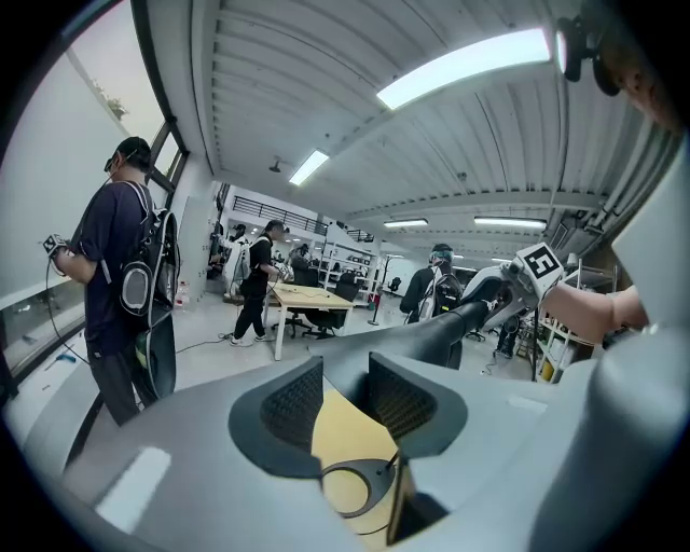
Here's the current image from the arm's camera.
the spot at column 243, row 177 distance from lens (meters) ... 3.07
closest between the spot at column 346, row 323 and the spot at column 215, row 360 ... spot at column 215, row 360
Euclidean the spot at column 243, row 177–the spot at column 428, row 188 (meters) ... 3.91
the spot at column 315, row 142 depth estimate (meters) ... 1.91
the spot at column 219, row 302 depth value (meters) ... 2.76
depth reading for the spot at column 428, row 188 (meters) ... 2.43
